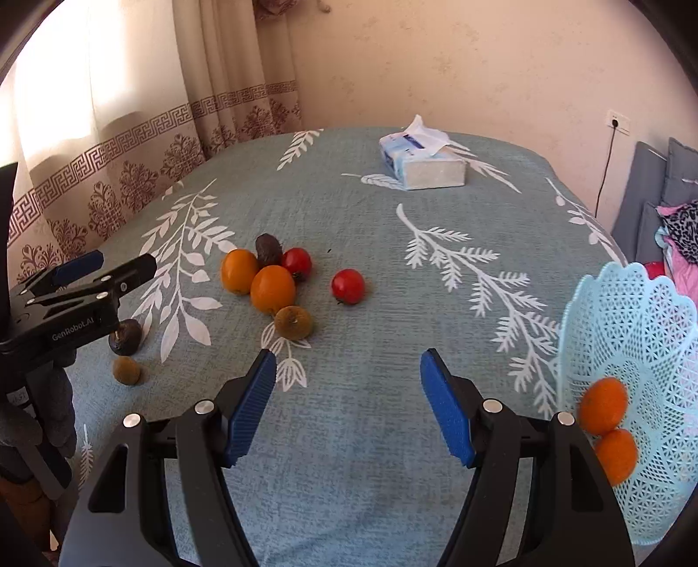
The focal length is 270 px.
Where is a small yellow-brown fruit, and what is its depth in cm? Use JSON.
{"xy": [292, 322], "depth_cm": 18.2}
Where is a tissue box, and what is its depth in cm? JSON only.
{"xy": [418, 170], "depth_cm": 31.2}
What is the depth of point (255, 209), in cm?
33.7
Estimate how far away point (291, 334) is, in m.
0.184
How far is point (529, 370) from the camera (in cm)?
15.0
